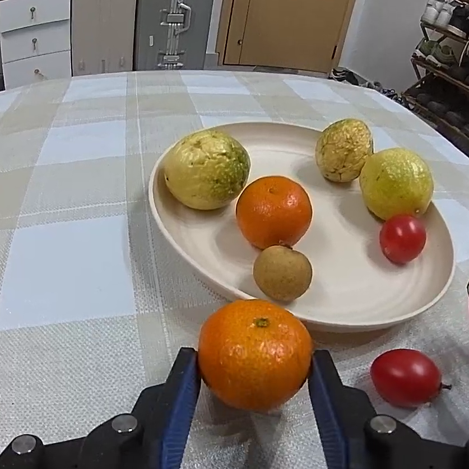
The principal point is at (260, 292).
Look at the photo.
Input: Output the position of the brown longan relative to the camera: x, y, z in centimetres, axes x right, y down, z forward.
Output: (1.3, 0.3, 15.6)
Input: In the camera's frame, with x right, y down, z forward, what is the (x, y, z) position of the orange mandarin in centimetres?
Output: (0.1, 2.7, 10.5)
